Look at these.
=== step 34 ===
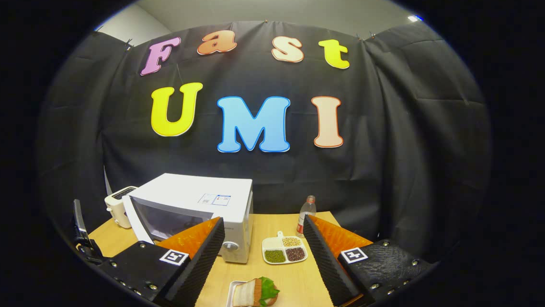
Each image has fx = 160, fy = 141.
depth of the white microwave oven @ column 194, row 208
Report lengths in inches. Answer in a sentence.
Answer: Looking through the camera, the white microwave oven @ column 194, row 208 is about 13.7 in away.
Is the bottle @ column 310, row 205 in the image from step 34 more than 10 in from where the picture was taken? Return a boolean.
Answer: True
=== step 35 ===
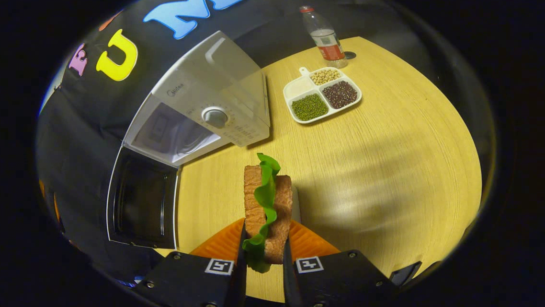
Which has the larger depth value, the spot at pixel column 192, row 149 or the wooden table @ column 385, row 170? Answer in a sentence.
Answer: For the spot at pixel column 192, row 149 versus the wooden table @ column 385, row 170, the deeper object is the spot at pixel column 192, row 149.
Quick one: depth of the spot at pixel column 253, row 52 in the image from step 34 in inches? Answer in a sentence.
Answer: The spot at pixel column 253, row 52 in the image from step 34 sits 25.8 in from the camera.
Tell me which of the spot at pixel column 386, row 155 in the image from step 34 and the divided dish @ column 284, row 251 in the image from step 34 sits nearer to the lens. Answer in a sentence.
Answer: When the spot at pixel column 386, row 155 in the image from step 34 and the divided dish @ column 284, row 251 in the image from step 34 are compared by distance to the camera, the closer is the divided dish @ column 284, row 251 in the image from step 34.
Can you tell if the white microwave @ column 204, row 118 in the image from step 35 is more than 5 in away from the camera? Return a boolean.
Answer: True
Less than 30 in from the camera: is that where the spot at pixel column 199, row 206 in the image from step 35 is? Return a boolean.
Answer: True
